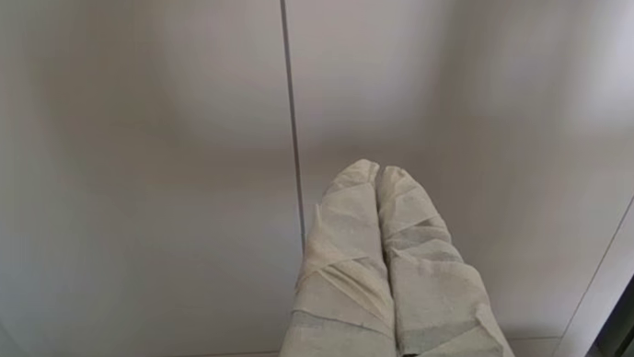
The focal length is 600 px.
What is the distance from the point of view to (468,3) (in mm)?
605

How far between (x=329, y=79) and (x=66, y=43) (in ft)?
0.872

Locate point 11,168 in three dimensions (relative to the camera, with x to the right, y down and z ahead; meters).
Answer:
(-0.359, -0.011, 0.712)

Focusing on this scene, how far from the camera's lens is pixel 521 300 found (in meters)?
0.987

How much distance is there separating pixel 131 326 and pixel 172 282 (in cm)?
14.0

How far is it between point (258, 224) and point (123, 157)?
198 millimetres

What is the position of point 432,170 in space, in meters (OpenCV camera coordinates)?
(0.144, -0.010, 0.762)

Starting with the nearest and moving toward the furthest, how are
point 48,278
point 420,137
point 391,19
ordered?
point 391,19, point 420,137, point 48,278

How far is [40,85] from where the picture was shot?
636 millimetres

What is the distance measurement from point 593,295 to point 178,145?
28.35 inches

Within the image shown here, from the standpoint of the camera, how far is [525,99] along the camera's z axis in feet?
2.272

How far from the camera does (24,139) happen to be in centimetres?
68.3

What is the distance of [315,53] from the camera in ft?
2.078

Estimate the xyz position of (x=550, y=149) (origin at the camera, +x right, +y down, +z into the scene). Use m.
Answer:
(0.288, -0.036, 0.752)

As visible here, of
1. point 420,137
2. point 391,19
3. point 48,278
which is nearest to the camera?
point 391,19

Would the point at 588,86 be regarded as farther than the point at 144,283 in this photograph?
No

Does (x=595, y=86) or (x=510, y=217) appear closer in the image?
(x=595, y=86)

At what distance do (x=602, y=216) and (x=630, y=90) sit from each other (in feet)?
0.729

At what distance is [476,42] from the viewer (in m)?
0.637

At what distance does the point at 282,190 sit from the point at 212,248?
0.151m

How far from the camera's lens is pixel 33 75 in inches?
24.73

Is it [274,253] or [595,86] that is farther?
[274,253]

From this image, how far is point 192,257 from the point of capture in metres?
0.855
